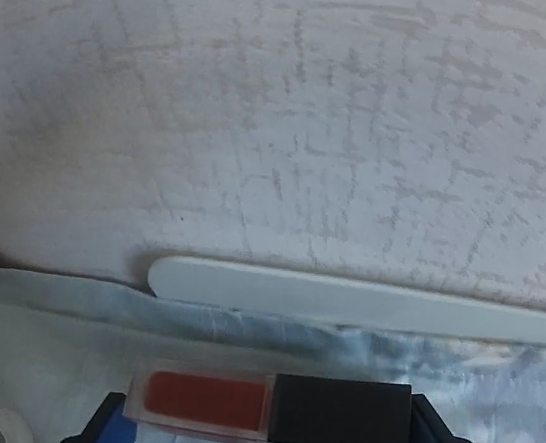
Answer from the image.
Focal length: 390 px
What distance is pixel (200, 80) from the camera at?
0.128 meters
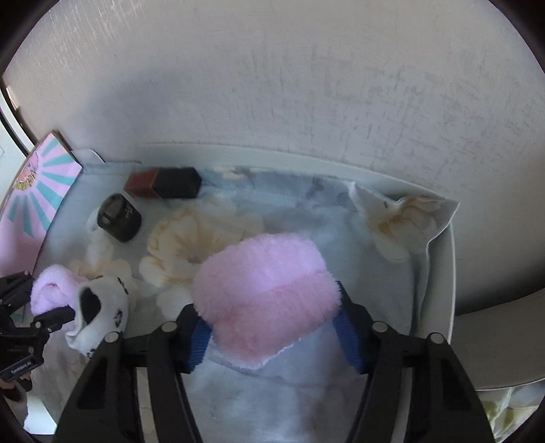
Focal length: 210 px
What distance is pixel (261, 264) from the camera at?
0.094 meters
